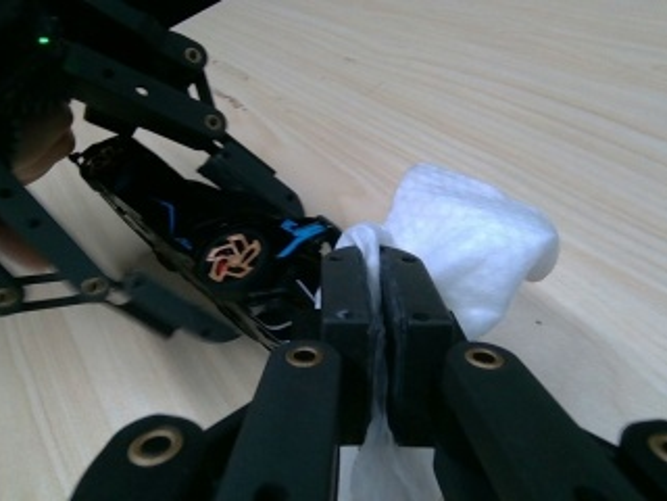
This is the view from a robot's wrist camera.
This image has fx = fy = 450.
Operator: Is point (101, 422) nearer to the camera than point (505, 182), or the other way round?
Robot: point (101, 422)
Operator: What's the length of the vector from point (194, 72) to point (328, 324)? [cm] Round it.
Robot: 11
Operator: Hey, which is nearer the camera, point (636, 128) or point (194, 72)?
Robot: point (194, 72)
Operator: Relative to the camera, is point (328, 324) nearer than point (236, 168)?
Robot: yep
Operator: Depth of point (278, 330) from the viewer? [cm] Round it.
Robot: 13
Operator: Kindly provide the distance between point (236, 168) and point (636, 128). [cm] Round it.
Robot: 19
